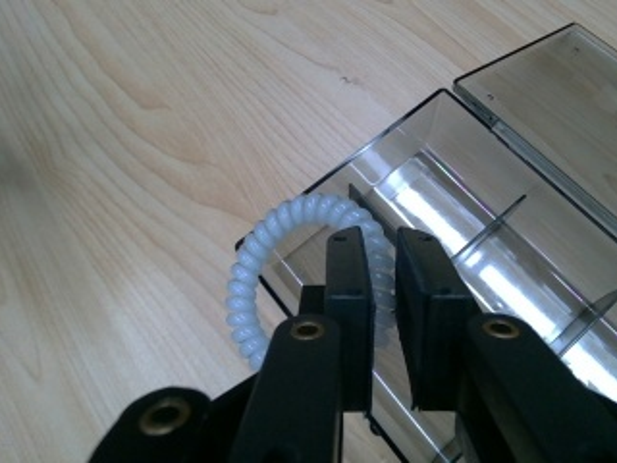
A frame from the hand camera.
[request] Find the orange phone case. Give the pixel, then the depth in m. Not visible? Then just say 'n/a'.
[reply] n/a
[request] From the viewpoint of this shot, is the light wooden table seen at (112, 116) under 0.1m away? Write 1 for yes and 0 for no. Not visible? Then just say 'n/a'.
[reply] 0.
